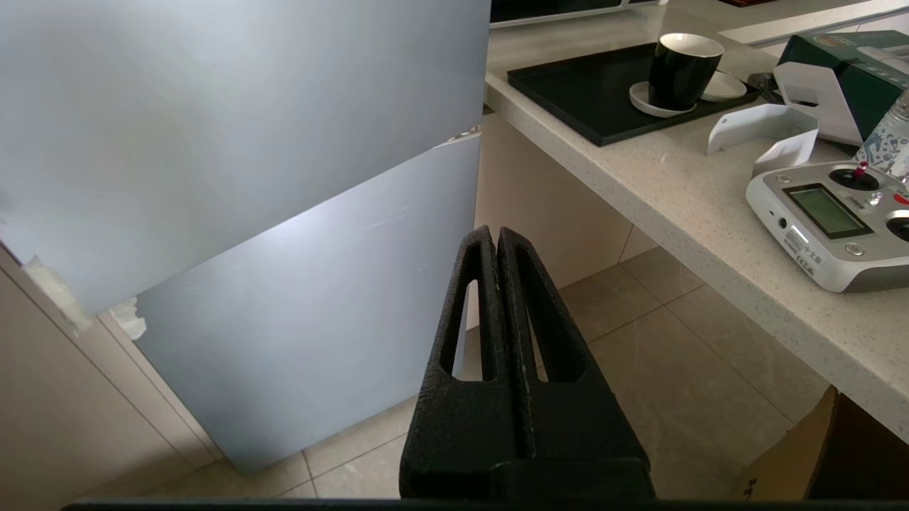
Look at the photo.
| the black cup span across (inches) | 3.3 |
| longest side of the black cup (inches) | 4.7 |
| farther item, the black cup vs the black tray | black tray |
